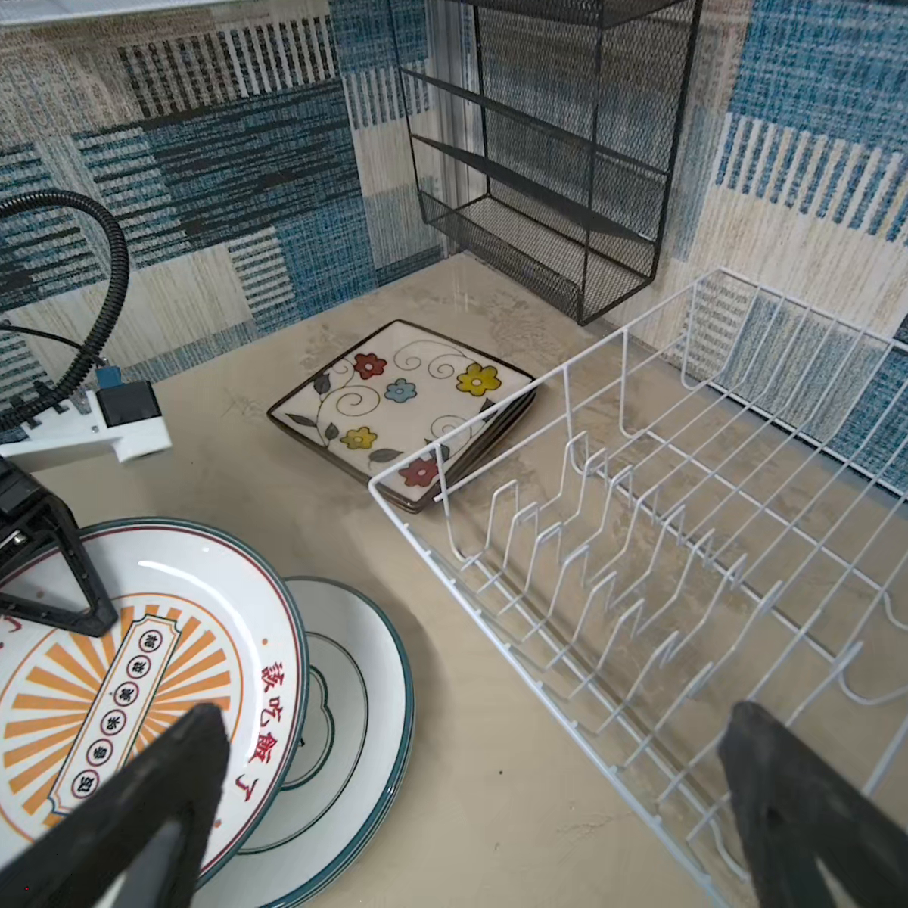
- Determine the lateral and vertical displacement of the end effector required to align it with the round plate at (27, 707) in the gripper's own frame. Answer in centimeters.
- You'd move 26.0 centimeters to the left and 16.7 centimeters down.
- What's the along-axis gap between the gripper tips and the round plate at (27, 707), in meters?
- 0.136 meters or so.
